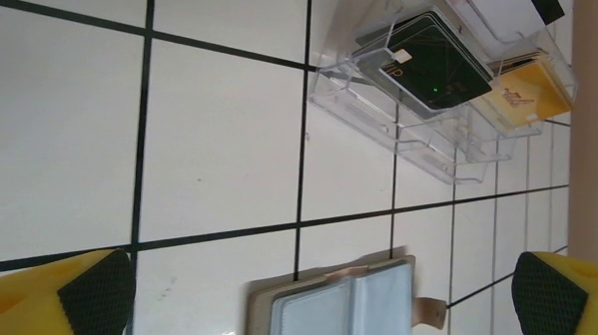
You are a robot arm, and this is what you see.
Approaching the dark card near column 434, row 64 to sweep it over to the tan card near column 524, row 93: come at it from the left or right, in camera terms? left
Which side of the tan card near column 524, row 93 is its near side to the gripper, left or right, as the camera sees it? left
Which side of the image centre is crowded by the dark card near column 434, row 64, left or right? right
